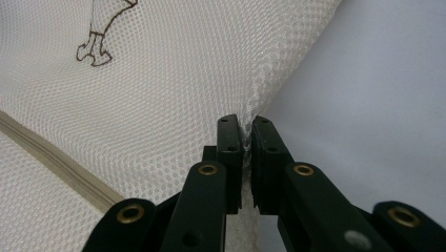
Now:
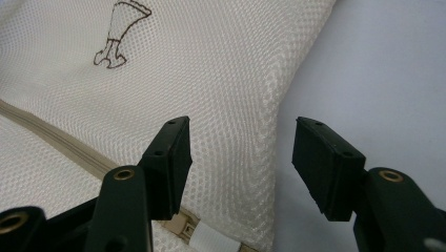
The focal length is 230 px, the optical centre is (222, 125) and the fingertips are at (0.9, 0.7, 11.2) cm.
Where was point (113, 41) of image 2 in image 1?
[96, 35]
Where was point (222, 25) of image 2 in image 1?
[213, 21]
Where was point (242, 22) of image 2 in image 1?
[234, 20]
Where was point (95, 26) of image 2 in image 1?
[75, 15]
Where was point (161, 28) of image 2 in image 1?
[148, 21]
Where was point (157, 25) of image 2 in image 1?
[144, 17]
